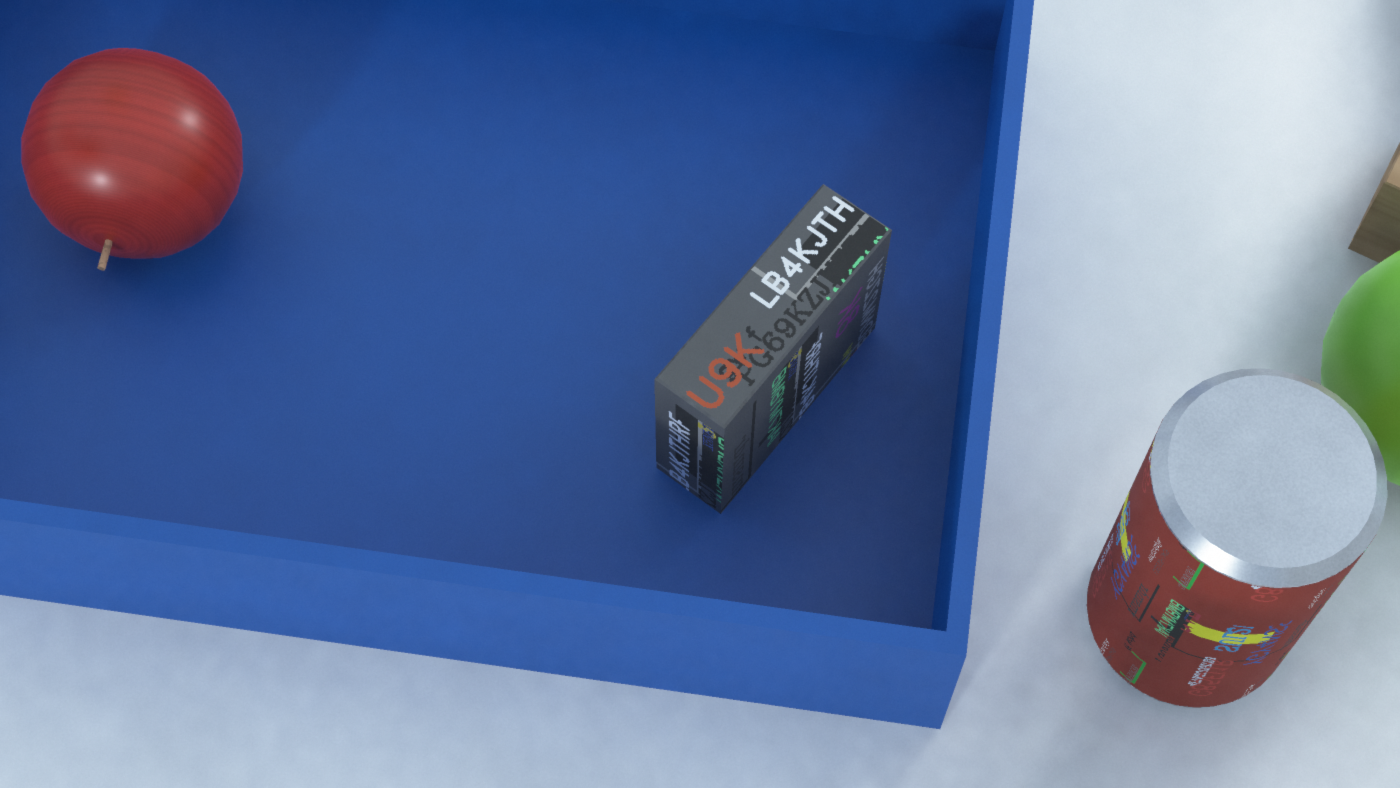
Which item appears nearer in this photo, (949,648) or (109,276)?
(949,648)

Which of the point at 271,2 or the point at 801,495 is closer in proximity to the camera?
the point at 801,495

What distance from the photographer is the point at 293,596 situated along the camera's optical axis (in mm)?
722

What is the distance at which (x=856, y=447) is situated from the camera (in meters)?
0.79

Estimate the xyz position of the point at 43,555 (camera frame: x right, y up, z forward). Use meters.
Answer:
(-0.201, -0.049, 0.721)

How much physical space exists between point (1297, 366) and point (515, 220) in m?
0.27

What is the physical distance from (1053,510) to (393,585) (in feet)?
0.73

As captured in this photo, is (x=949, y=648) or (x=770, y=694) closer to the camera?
(x=949, y=648)

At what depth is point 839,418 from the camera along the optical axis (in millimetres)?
790

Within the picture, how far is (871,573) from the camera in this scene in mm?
768

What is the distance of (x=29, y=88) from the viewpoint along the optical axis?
33.10 inches

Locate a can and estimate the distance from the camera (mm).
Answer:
(1234, 535), 647 mm

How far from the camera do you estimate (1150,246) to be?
0.82 m

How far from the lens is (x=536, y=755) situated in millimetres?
745

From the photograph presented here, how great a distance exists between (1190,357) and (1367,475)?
0.508 ft

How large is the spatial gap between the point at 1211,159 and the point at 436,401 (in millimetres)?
287

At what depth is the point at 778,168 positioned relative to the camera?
83.0 centimetres

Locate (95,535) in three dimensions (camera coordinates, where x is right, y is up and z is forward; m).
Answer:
(-0.179, -0.042, 0.697)
